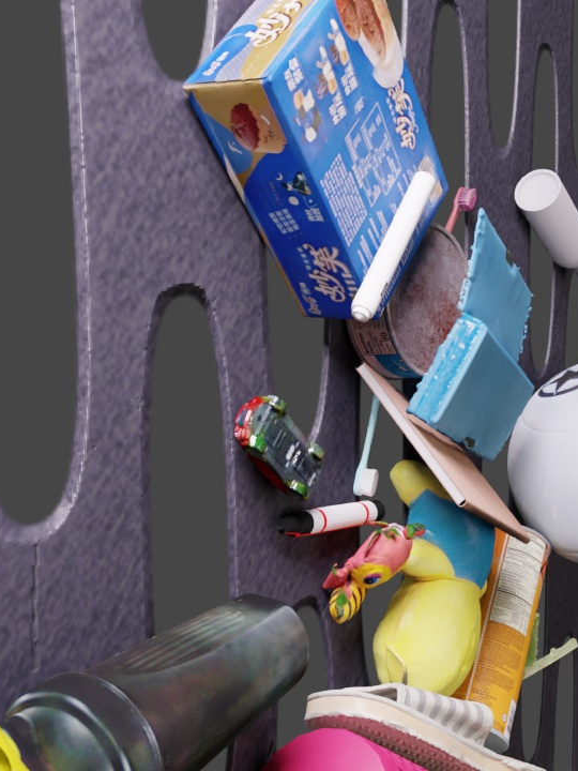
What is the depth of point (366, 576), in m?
0.770
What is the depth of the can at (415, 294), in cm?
82.1
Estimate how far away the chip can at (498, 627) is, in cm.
98.8
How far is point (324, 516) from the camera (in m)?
0.766
